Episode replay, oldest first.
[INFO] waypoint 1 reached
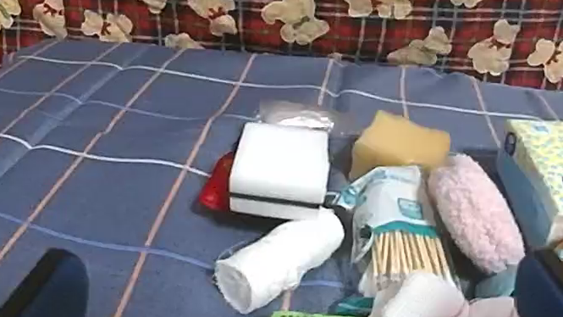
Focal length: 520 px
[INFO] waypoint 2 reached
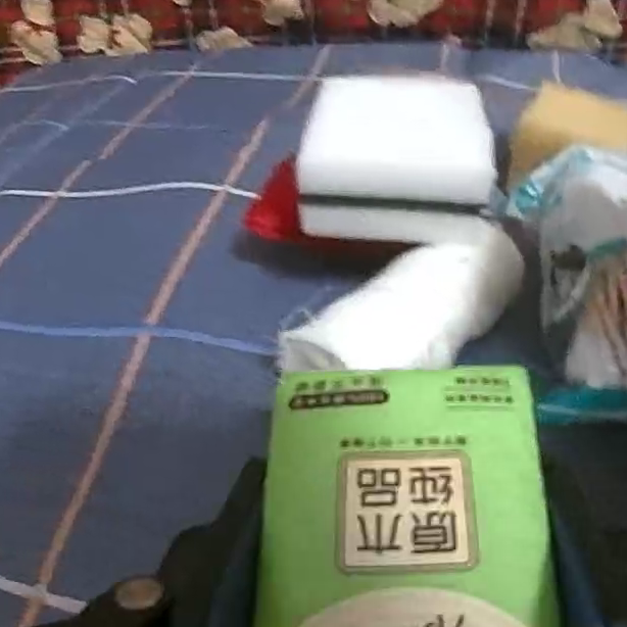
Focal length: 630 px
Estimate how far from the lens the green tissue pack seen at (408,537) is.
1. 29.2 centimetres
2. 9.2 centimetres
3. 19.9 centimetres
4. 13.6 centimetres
2.

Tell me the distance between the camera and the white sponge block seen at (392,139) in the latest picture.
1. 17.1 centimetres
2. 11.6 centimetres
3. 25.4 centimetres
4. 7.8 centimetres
1.

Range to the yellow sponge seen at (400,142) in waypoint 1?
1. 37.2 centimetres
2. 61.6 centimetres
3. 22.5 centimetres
1.

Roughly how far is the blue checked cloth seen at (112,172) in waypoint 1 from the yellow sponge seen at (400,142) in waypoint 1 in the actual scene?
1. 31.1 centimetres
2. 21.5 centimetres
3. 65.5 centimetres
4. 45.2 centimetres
2.

